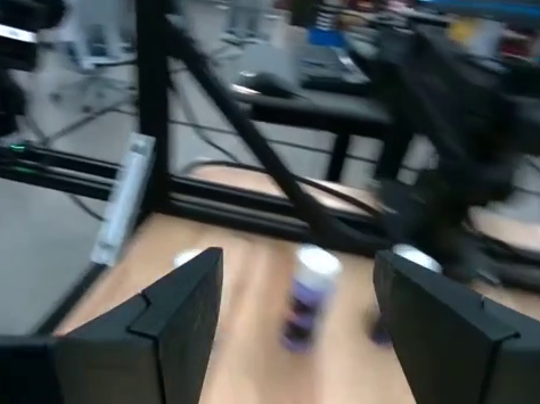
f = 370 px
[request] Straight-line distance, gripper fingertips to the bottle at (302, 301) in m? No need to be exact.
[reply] Around 0.20 meters
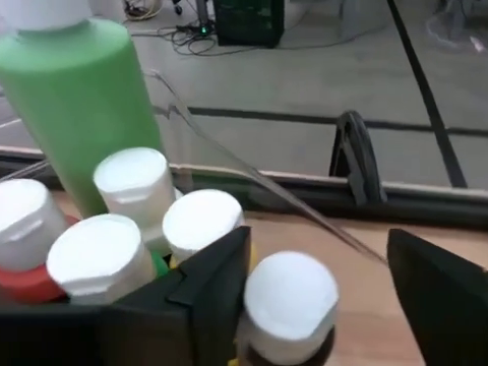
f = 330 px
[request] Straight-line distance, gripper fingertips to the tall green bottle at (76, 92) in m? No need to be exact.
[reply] Around 0.10 meters
